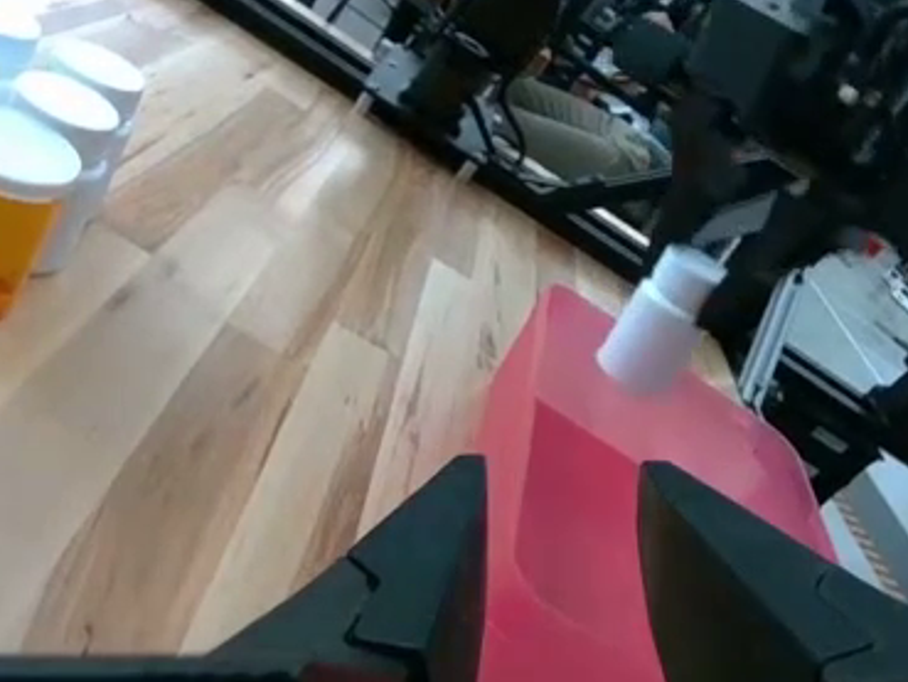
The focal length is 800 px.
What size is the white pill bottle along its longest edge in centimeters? 8.0 centimeters
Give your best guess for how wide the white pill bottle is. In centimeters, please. 4.2 centimeters
